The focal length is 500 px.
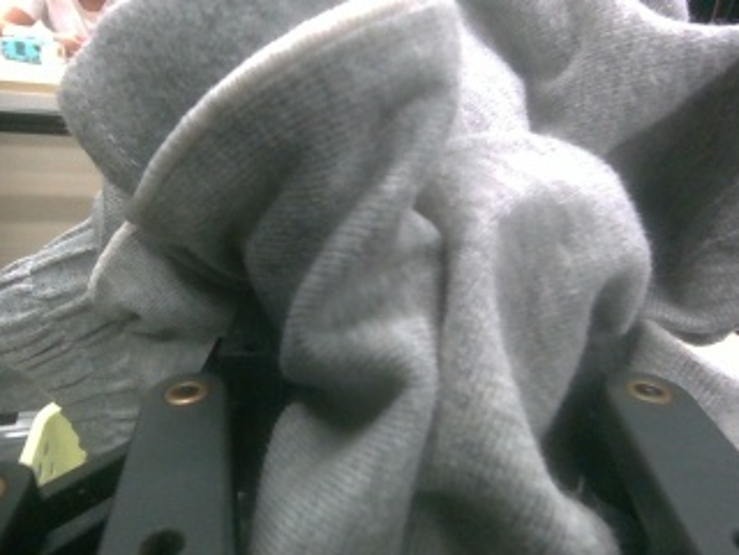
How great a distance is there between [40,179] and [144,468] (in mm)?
1448

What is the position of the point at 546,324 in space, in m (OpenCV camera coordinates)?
(0.024, 0.007, 0.070)

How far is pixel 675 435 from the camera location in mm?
63

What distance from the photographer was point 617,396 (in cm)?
7.0

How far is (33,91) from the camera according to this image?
1.157m

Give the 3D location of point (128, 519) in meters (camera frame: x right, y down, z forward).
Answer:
(-0.025, 0.025, 0.050)

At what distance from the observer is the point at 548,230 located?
0.071 meters

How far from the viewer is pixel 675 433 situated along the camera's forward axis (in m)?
0.064

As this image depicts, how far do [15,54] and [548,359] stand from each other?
1716mm

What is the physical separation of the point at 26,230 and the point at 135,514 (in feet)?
4.943

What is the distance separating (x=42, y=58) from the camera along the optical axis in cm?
133.6

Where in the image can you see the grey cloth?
(451, 267)

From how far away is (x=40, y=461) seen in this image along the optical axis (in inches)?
10.23

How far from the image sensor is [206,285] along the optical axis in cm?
8.7
